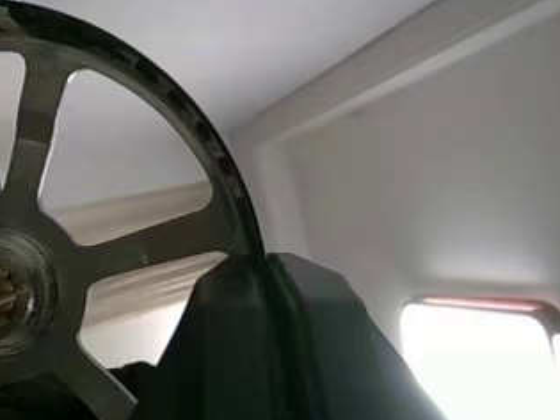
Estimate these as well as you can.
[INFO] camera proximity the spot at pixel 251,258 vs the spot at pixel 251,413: the spot at pixel 251,413
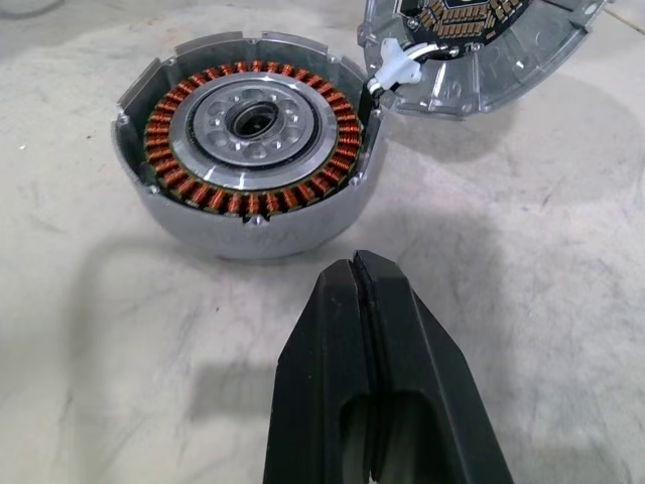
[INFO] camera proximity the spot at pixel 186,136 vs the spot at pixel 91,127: the spot at pixel 186,136
